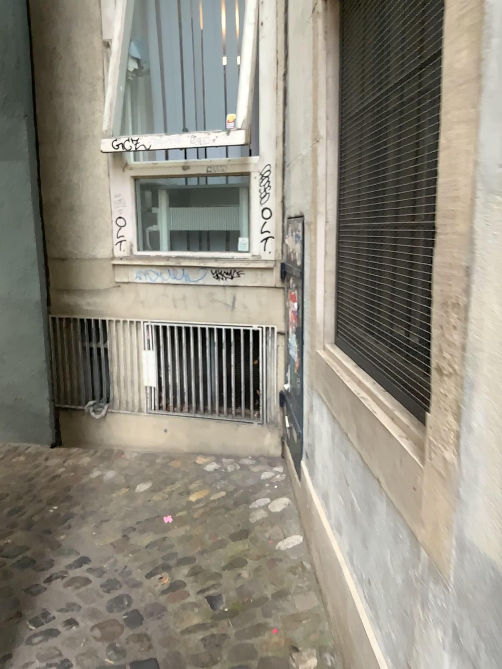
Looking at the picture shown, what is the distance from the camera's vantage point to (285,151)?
268cm

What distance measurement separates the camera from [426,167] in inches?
48.7

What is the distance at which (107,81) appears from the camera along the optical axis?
10.7 ft

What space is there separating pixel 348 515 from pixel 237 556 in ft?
2.85

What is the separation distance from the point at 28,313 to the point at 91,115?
1350 millimetres

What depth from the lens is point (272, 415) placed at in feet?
11.0

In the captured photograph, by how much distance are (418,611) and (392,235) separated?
90cm

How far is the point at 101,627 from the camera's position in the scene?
204cm

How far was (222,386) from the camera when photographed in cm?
339

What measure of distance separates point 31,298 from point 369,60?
9.20 ft

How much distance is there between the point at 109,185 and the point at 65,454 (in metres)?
1.74

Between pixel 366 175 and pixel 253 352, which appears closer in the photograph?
pixel 366 175

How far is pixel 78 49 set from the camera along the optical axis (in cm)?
329

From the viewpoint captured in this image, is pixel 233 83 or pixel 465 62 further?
pixel 233 83

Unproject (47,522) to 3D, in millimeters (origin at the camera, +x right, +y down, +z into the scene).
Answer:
(-1015, 979, 2807)

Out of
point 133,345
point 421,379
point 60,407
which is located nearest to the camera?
point 421,379

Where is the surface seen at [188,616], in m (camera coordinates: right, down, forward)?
(-0.23, 1.08, 2.08)

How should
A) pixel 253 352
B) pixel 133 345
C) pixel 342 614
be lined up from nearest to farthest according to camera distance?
pixel 342 614 → pixel 253 352 → pixel 133 345

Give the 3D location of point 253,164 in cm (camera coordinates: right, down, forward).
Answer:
(2, -89, 307)

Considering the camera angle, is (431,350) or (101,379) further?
(101,379)

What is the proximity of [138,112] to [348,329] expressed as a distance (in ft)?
7.88

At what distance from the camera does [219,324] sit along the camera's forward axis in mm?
3305

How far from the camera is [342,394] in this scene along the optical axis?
1.77 m
